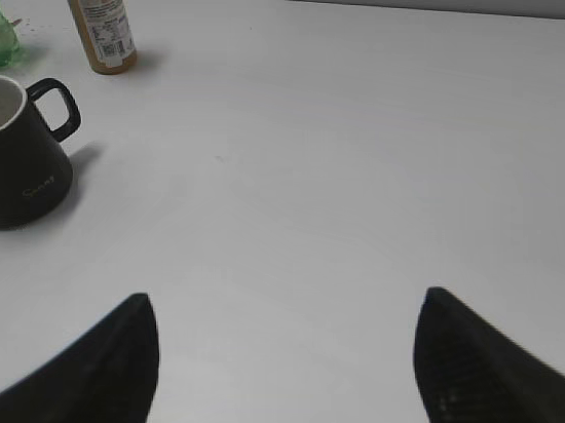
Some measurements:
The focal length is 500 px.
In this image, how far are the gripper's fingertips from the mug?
32.7 centimetres

